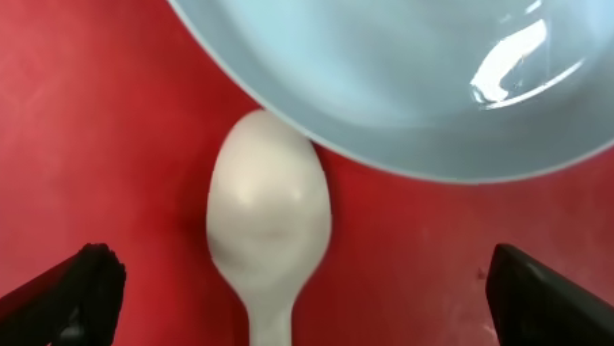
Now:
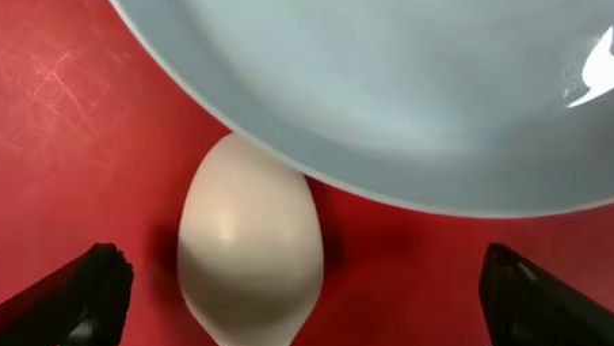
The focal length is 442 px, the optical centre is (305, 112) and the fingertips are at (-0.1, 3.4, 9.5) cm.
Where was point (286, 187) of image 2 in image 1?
[300, 158]
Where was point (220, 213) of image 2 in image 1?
[242, 182]
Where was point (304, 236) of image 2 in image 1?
[314, 200]
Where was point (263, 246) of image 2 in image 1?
[279, 208]
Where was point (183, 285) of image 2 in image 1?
[211, 245]
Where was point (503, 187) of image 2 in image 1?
[455, 157]
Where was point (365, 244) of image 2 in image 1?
[363, 205]
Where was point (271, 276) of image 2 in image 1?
[285, 232]
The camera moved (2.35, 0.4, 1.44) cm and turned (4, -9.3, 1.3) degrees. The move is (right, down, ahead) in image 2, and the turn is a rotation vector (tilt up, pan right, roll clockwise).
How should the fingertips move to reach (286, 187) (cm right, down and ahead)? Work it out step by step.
Same point in image 1: (300, 158)
Lens distortion: small
Without the rotation = (300, 158) rotated by (-4, 9.3, -1.3) degrees = (374, 190)
Shift in x = 374 - 286 = 88 px
Pixels from centre = 374 - 305 = 69 px
Depth = (focal length * move right - pixels from centre * move ahead) / shift = (442 * 2.35 - 69 * 1.44) / 88 = (1038.7 - 99.36) / 88 = 939.34 / 88 = 10.7 cm
Right of the camera = (x - centre x) * depth / focal length = (286 - 305) * 10.7 / 442 = -0.5 cm
Down from the camera = (y - centre y) * depth / focal length = (187 - 112) * 10.7 / 442 = 1.8 cm
Offset = (right, down, depth) - fingertips = (-0.5, 1.8, 10.7) - (-0.1, 3.4, 9.5) = (-0.4, -1.6, 1.2) cm
Between the fingers? no
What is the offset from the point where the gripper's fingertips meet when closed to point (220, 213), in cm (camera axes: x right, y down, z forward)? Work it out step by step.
Same point in image 1: (242, 182)
Lens distortion: small
Without the rotation = (242, 182) rotated by (-4, 9.3, -1.3) degrees = (316, 214)
Shift in x = 316 - 220 = 96 px
Pixels from centre = 316 - 305 = 11 px
Depth = (focal length * move right - pixels from centre * move ahead) / shift = (442 * 2.35 - 11 * 1.44) / 96 = (1038.7 - 15.84) / 96 = 1022.86 / 96 = 10.7 cm
Right of the camera = (x - centre x) * depth / focal length = (220 - 305) * 10.7 / 442 = -2.1 cm
Down from the camera = (y - centre y) * depth / focal length = (213 - 112) * 10.7 / 442 = 2.4 cm
Offset = (right, down, depth) - fingertips = (-2.1, 2.4, 10.7) - (-0.1, 3.4, 9.5) = (-2.0, -1.0, 1.2) cm
Between the fingers? maybe
